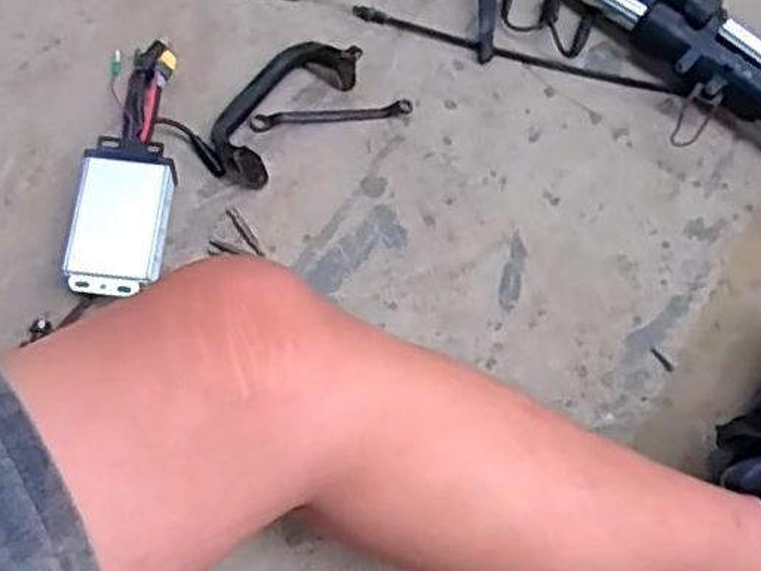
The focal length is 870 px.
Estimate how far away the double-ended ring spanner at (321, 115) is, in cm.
74.8
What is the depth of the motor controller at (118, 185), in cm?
70.0
